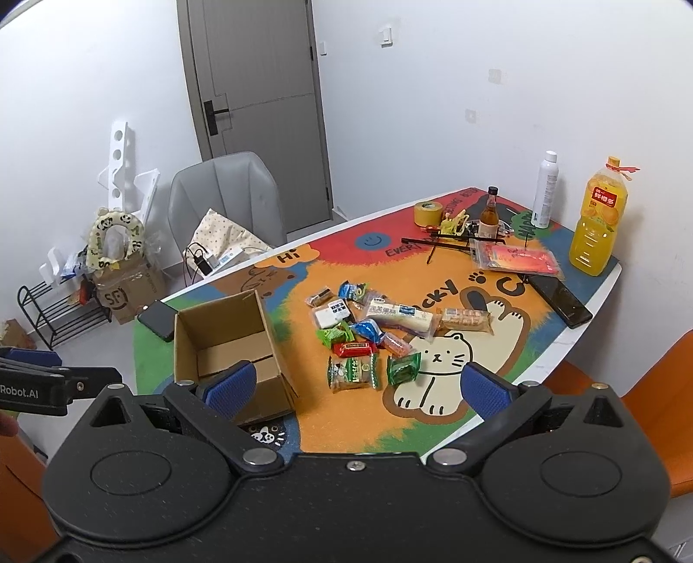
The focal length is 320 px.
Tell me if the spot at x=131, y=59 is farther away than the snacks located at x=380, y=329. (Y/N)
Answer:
Y
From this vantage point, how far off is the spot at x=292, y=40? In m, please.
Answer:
It's 1.702 m away.
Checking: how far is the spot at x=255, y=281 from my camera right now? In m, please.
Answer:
Maybe 0.754 m.
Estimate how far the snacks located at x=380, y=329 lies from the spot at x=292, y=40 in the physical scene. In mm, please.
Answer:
That's roughly 2129 mm.
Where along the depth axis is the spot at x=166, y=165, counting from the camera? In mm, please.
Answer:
1749 mm.
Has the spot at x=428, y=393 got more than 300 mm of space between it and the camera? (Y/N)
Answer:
Y
